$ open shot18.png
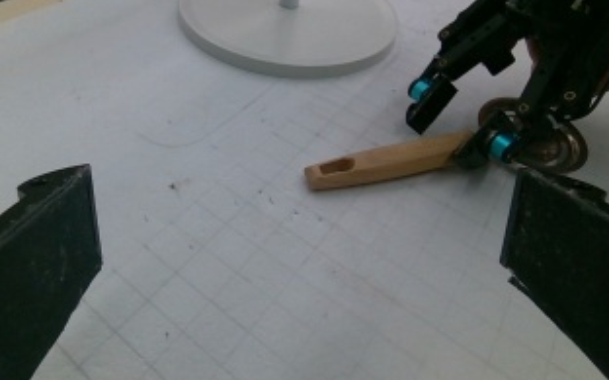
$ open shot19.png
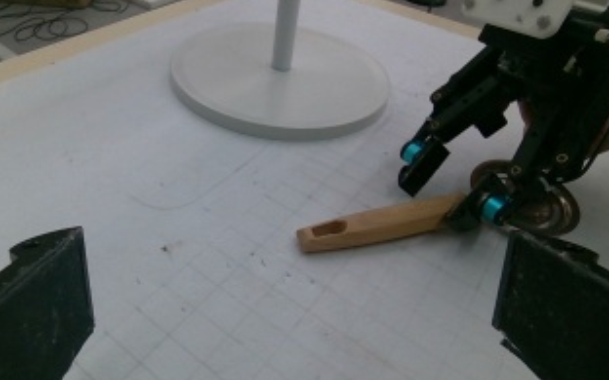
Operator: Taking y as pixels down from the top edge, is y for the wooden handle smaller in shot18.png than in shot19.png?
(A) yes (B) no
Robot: A
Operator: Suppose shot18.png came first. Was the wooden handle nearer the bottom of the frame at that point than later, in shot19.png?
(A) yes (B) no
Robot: B
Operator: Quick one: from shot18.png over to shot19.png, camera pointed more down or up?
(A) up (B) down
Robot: A
